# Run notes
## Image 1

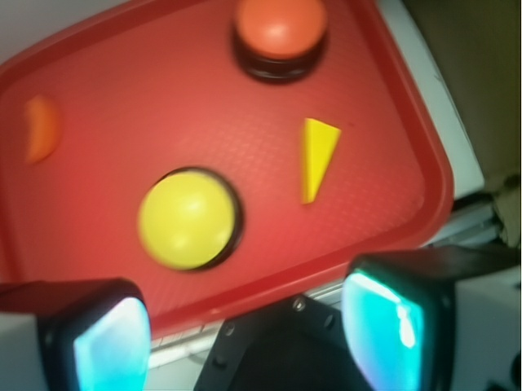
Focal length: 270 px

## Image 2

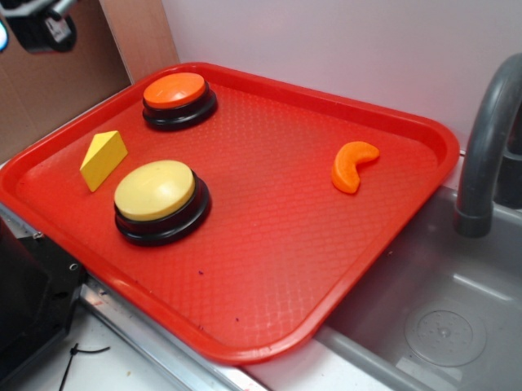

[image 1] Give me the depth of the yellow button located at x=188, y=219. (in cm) Approximately 20.6 centimetres
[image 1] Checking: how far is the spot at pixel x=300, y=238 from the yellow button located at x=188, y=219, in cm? Approximately 9.9 centimetres
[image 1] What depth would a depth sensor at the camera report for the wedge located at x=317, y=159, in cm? Approximately 22.8 centimetres
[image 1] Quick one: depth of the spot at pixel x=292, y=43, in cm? Approximately 21.6 centimetres
